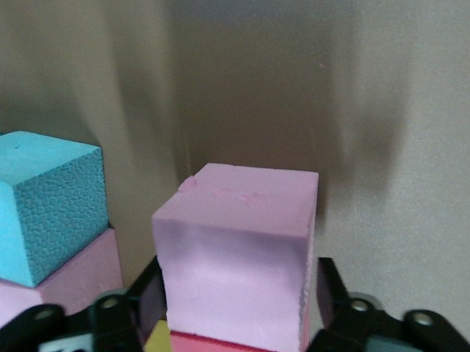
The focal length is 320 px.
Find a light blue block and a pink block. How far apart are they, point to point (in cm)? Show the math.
Light blue block: pixel (53, 207), depth ~ 16.4 cm
Pink block: pixel (233, 233), depth ~ 11.3 cm
Difference in the image plane ~ 9.9 cm
Depth difference = 16.4 - 11.3 = 5.1 cm
Distance = sqrt(difference in the image plane**2 + depth difference**2) = sqrt(9.9**2 + 5.1**2) = 11.1 cm
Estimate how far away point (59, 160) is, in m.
0.169
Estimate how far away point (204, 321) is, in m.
0.133
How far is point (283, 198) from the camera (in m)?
0.135
